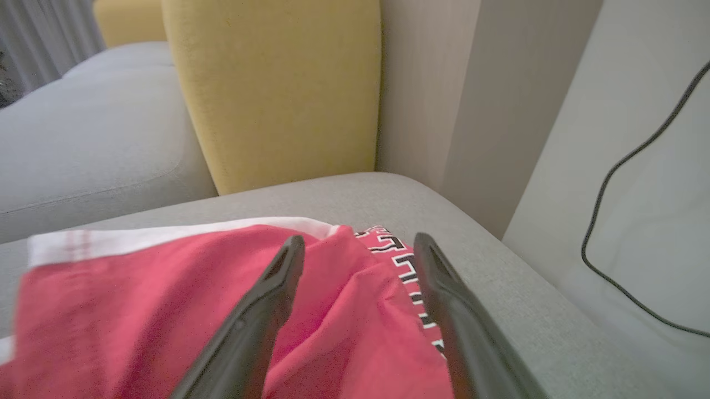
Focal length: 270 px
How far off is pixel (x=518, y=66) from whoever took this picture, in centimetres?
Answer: approx. 35.2 cm
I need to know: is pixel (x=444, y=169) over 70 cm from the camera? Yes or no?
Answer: no
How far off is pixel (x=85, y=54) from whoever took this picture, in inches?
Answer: approx. 96.9 in
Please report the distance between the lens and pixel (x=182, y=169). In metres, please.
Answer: approx. 0.477 m
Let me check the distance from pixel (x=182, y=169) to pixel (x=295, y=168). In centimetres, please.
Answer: approx. 20.4 cm
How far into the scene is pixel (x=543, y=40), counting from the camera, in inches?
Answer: approx. 13.5 in
